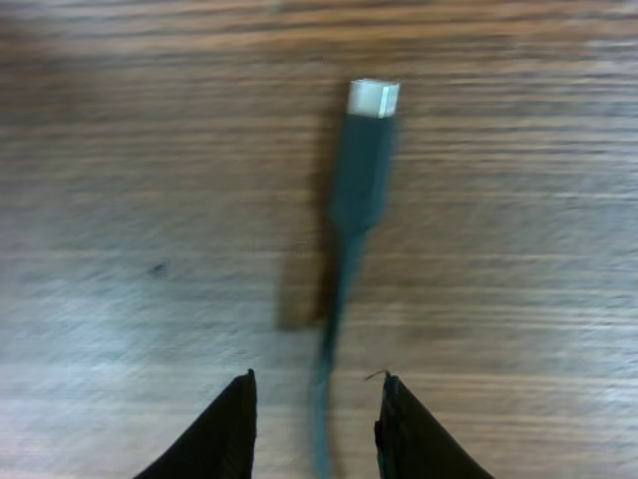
distance from point (364, 363) to point (124, 242)?
Options: 9.8 centimeters | 6.9 centimeters | 4.8 centimeters | 13.9 centimeters
=> 6.9 centimeters
Let me know the depth of point (17, 124).
Options: 9.9 centimeters | 25.5 centimeters | 15.9 centimeters
=> 9.9 centimeters
How far does the camera sit from point (362, 276)?
Options: 7.2 centimeters | 10.6 centimeters
=> 10.6 centimeters
Estimate depth: point (124, 242).
Options: 10.7 centimeters | 5.1 centimeters
=> 10.7 centimeters
